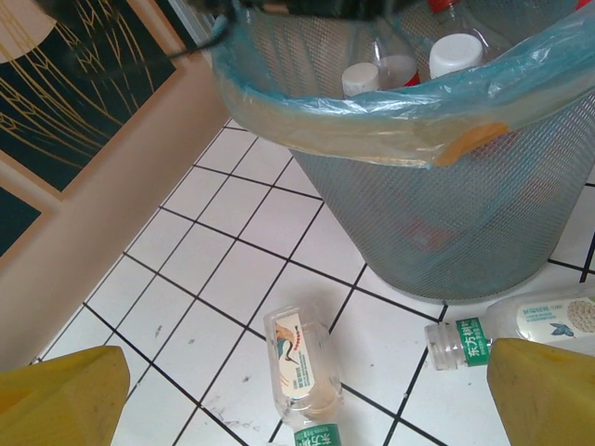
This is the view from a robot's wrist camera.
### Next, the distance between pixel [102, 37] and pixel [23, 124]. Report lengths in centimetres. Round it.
Around 19 cm.

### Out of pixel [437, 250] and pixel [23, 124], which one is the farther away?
Pixel [23, 124].

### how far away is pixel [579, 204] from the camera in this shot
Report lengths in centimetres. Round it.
Around 37 cm.

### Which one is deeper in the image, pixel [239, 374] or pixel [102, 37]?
Pixel [102, 37].

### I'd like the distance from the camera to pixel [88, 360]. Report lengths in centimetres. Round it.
Around 8 cm.

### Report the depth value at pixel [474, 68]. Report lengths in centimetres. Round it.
Around 14 cm.

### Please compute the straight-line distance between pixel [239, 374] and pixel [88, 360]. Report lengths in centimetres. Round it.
Around 37 cm.

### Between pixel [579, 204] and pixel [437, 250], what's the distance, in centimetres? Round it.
Around 21 cm.

